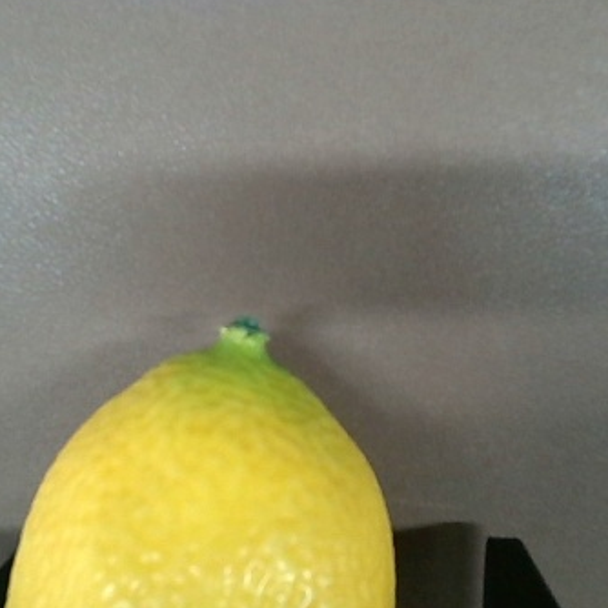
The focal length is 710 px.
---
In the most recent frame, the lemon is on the left.
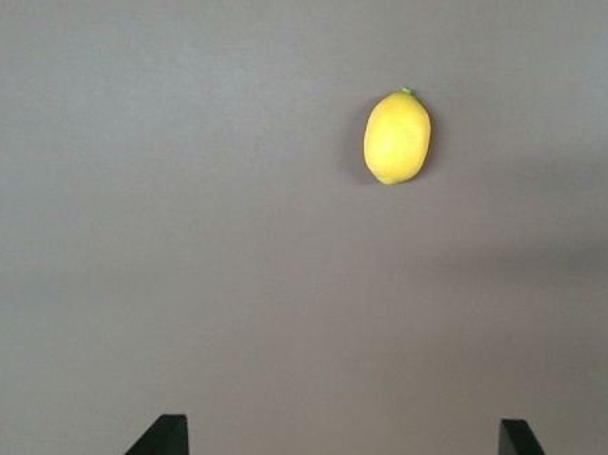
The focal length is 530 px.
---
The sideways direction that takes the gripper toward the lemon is right.
